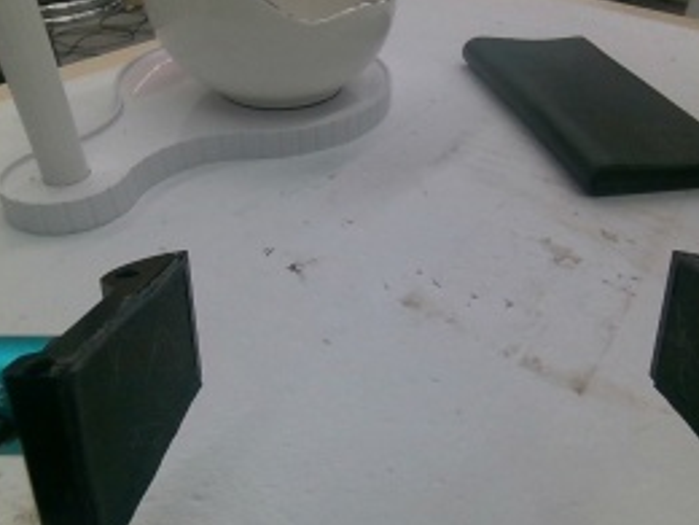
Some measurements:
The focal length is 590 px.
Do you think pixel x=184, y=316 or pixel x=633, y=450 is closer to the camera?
Pixel x=184, y=316.
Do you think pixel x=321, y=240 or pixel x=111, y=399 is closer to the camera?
Pixel x=111, y=399.
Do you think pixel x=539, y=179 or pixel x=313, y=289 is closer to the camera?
Pixel x=313, y=289.
